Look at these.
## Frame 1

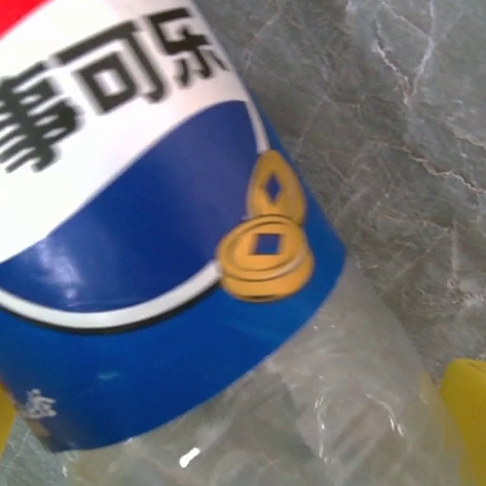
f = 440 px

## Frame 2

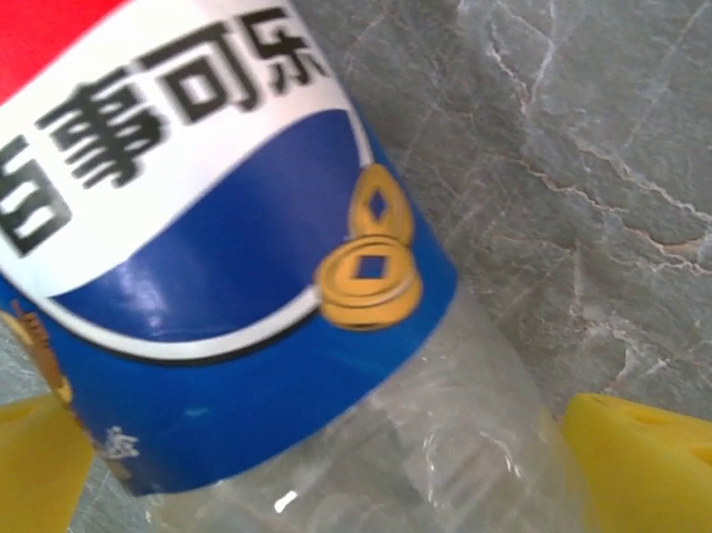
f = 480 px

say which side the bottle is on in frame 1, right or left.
left
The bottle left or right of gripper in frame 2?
left
